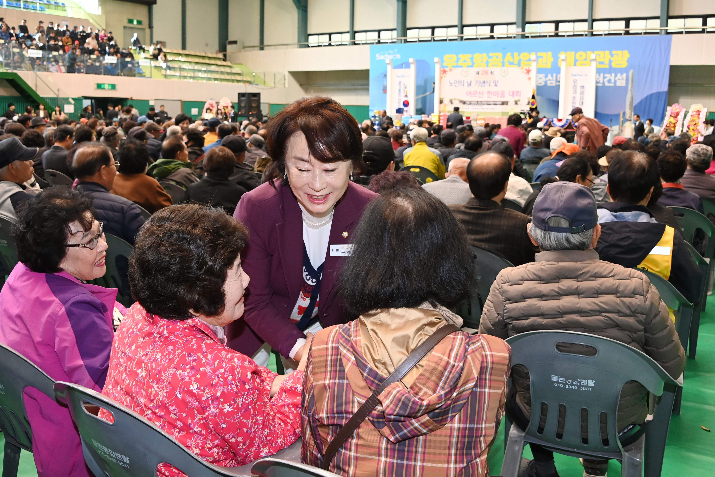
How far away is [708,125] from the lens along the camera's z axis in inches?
503

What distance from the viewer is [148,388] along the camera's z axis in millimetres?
1245

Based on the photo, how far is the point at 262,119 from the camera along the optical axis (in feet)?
58.5

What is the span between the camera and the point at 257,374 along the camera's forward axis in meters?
1.37

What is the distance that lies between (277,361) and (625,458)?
1.77m

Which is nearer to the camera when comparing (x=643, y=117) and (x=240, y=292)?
(x=240, y=292)

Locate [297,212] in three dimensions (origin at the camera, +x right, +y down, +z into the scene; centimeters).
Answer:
(-19, -8, 182)

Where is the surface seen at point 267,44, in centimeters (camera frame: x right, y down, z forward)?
(-428, -916, 2706)

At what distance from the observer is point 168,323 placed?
1295 mm

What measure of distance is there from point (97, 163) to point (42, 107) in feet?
49.0

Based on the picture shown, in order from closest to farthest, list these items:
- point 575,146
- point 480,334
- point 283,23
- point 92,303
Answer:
1. point 480,334
2. point 92,303
3. point 575,146
4. point 283,23

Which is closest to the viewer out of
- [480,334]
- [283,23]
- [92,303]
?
[480,334]

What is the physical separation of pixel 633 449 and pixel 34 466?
7.60 ft

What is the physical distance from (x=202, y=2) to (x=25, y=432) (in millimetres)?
29099

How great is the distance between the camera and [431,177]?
5.63 m

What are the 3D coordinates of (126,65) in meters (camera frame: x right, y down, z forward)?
(-7.99, -5.97, 19.75)

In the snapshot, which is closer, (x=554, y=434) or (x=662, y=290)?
(x=554, y=434)

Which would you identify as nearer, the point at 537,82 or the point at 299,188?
the point at 299,188

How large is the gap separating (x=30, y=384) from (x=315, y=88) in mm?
26113

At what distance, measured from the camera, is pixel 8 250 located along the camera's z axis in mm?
3109

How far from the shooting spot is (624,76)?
1705 cm

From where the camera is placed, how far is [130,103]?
767 inches

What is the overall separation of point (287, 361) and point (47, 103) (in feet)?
61.3
